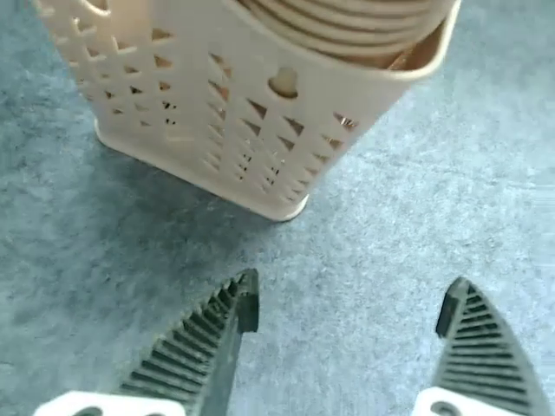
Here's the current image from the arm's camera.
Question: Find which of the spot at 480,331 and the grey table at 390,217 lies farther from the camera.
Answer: grey table at 390,217

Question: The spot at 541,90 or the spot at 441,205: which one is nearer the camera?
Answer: spot at 441,205

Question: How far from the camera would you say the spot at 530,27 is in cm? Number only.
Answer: 36.1

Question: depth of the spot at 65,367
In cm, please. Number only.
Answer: 20.9

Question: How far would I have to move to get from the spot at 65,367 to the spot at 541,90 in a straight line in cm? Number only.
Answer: 41.0

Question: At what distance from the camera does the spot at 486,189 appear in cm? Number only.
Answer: 30.0

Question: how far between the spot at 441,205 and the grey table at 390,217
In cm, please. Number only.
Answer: 4.2

